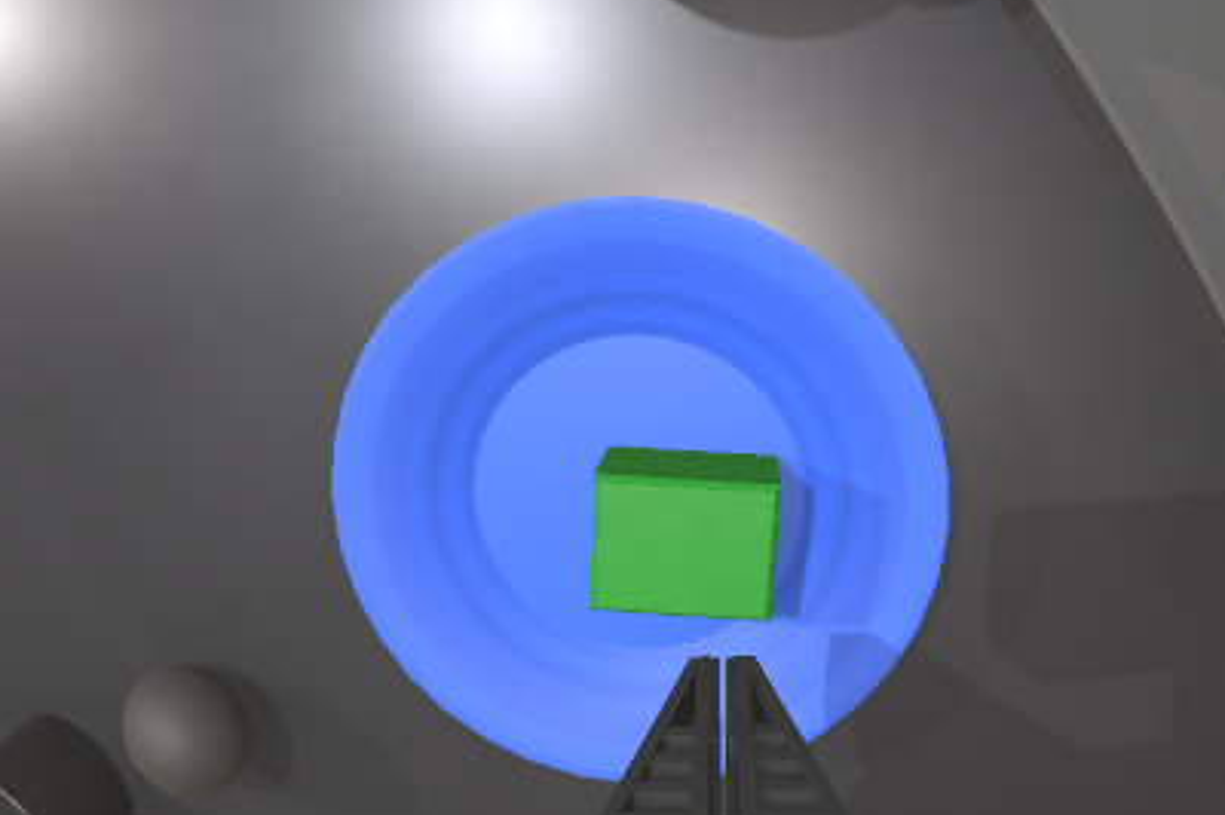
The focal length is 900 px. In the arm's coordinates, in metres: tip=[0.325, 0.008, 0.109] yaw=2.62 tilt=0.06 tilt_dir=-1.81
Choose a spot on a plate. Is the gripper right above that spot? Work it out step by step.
Plate: pixel (629, 366)
Spot straight below the gripper: (726, 560)
Error right in the picture: about -0.023 m
Error up in the picture: about 0.038 m
Picture right, in the arm's axes = (cos(yaw), sin(yaw)) = (cos(2.62), sin(2.62)) = (-0.867, 0.498)
Picture up, in the arm's axes = (-sin(yaw), cos(yaw)) = (-0.498, -0.867)
Move = error right * picture right + error up * picture up = -0.023 * (-0.867, 0.498) + 0.038 * (-0.498, -0.867) = (0.001, -0.044) m
Target = tip + move = (0.325, 0.008) + (0.001, -0.044) = (0.326, -0.036) m
Length of the move = sqrt(0.001^2 + (-0.044)^2) = 0.044 m
Lined up (within 0.02 m)? 0.044 >= 0.02, so no
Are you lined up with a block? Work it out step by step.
Block: pixel (684, 534)
Spot straight below the gripper: (726, 560)
Error right in the picture: about -0.009 m
Error up in the picture: about 0.005 m
Picture right, in the arm's axes = (cos(yaw), sin(yaw)) = (cos(2.62), sin(2.62)) = (-0.867, 0.498)
Picture up, in the arm's axes = (-sin(yaw), cos(yaw)) = (-0.498, -0.867)
Move = error right * picture right + error up * picture up = -0.009 * (-0.867, 0.498) + 0.005 * (-0.498, -0.867) = (0.005, -0.009) m
Target = tip + move = (0.325, 0.008) + (0.005, -0.009) = (0.330, -0.001) m
Length of the move = sqrt(0.005^2 + (-0.009)^2) = 0.010 m
Lined up (within 0.02 m)? 0.010 < 0.02, so yes
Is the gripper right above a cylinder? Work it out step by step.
Cylinder: pixel (41, 795)
Spot straight below the gripper: (726, 560)
Error right in the picture: about -0.213 m
Error up in the picture: about -0.096 m
Picture right, in the arm's axes = (cos(yaw), sin(yaw)) = (cos(2.62), sin(2.62)) = (-0.867, 0.498)
Picture up, in the arm's axes = (-sin(yaw), cos(yaw)) = (-0.498, -0.867)
Move = error right * picture right + error up * picture up = -0.213 * (-0.867, 0.498) + (-0.096) * (-0.498, -0.867) = (0.232, -0.023) m
Target = tip + move = (0.325, 0.008) + (0.232, -0.023) = (0.557, -0.015) m
Length of the move = sqrt(0.232^2 + (-0.023)^2) = 0.233 m
Lined up (within 0.02 m)? 0.233 >= 0.02, so no
